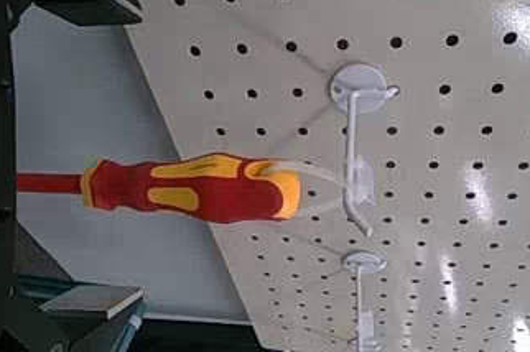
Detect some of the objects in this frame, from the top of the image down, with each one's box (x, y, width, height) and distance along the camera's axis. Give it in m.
white metal hook: [329, 64, 71, 173], 0.208 m
white metal hook: [342, 252, 45, 100], 0.319 m

